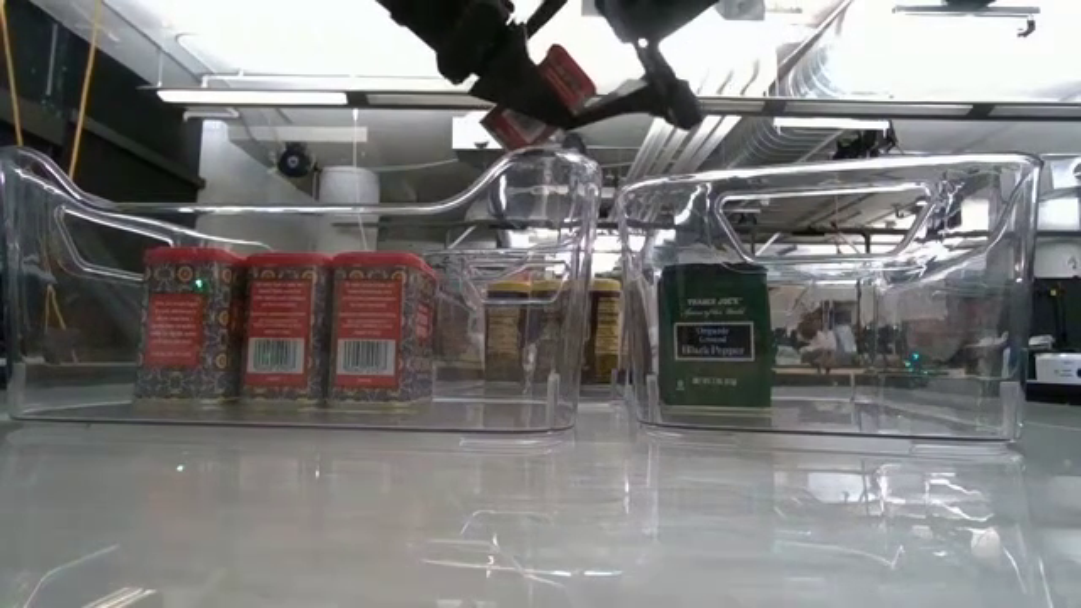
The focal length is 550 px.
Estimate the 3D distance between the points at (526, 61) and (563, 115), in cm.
4.8
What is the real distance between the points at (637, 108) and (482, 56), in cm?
13.8
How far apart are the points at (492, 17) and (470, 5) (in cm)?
1.4
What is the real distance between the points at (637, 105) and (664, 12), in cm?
6.4
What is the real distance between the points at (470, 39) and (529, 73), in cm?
6.5
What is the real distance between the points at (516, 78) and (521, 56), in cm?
1.6
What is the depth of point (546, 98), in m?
0.402
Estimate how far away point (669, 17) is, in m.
0.392
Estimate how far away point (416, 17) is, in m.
0.392
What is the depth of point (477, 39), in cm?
33.6
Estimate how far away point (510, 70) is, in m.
0.390
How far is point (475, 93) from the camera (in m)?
0.377
